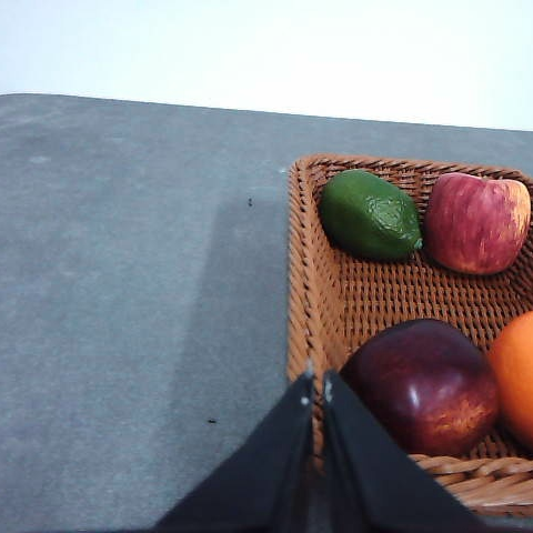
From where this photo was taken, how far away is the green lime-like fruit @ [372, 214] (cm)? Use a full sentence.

Seen from the camera, the green lime-like fruit @ [372, 214] lies at a depth of 34.6 cm.

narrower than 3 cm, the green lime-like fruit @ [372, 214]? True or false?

False.

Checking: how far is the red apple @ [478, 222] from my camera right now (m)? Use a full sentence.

The z-distance from the camera to the red apple @ [478, 222] is 0.332 m.

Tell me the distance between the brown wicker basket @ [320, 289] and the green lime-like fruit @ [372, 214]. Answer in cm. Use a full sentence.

Measured in 3D, the distance from the brown wicker basket @ [320, 289] to the green lime-like fruit @ [372, 214] is 10.5 cm.

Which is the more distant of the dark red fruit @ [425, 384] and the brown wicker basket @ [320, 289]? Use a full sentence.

Of the pair the dark red fruit @ [425, 384] and the brown wicker basket @ [320, 289], the one farther out is the brown wicker basket.

